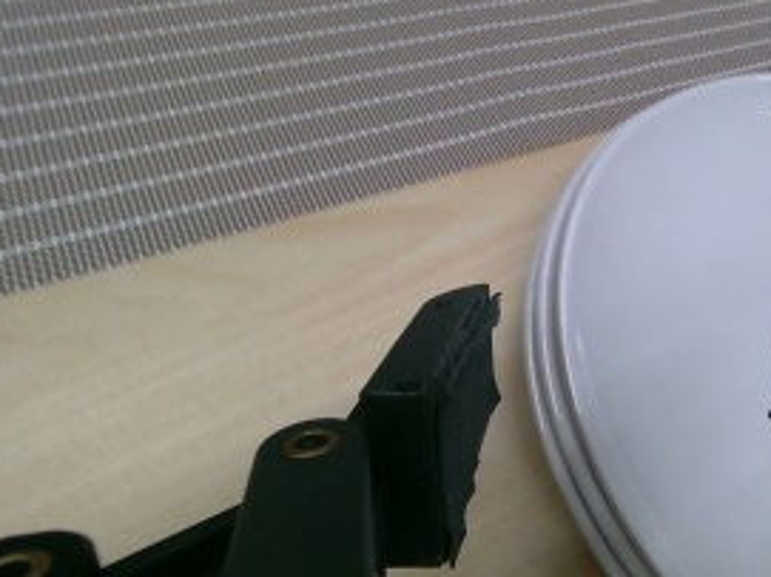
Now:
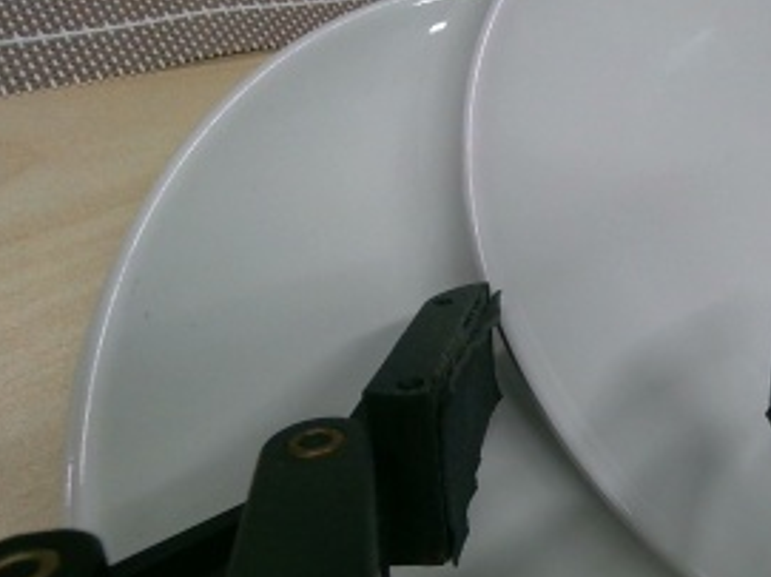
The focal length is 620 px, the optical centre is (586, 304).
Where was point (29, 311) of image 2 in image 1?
hidden
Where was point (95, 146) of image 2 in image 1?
[479, 209]
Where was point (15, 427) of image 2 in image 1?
hidden
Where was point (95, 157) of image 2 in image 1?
[480, 216]
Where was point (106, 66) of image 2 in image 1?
[476, 161]
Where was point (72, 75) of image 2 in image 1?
[460, 168]
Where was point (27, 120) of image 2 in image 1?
[444, 196]
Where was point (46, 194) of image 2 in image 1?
[461, 239]
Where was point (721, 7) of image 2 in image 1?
out of view
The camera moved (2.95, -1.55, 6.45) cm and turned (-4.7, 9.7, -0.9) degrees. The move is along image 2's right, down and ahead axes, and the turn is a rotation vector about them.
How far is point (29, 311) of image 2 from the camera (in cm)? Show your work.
Same point in image 1: hidden, so can't triangulate
Estimated depth: about 10.2 cm
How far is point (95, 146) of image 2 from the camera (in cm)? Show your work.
Same point in image 1: (479, 209)
Lens distortion: small
Without the rotation = (479, 209) rotated by (4.7, -9.7, 0.9) degrees = (366, 148)
Disparity in x = 366 - 95 = 271 px
Pixels from centre = 366 - 586 = -220 px
Depth = (focal length * move right - pixels from centre * move ahead) / disparity = (620 * 2.95 - (-220) * 6.45) / 271 = (1829 - (-1419)) / 271 = 3248 / 271 = 12.0 cm
